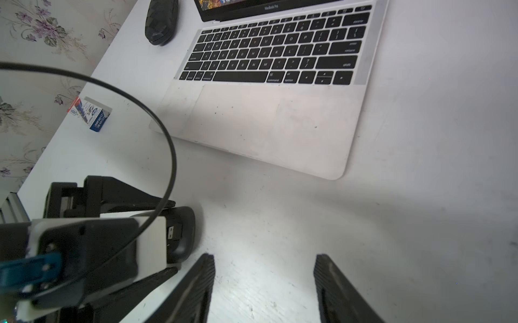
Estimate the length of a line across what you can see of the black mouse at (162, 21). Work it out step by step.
Physical span ≈ 6.2 cm
Edge pixels: (146, 20), (176, 23)
Span in the image = √((176 − 146)² + (23 − 20)²) = 30 px
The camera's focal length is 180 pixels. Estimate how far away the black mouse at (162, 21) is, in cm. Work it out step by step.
Depth = focal length × physical span / span in the image = 180 × 6.2 / 30 = 37.2 cm
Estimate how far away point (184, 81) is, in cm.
31.0
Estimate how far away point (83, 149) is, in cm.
39.7
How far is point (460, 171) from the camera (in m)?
0.132
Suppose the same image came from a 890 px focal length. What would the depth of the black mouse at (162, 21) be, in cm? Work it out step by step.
Depth = focal length × physical span / span in the image = 890 × 6.2 / 30 = 183.9 cm
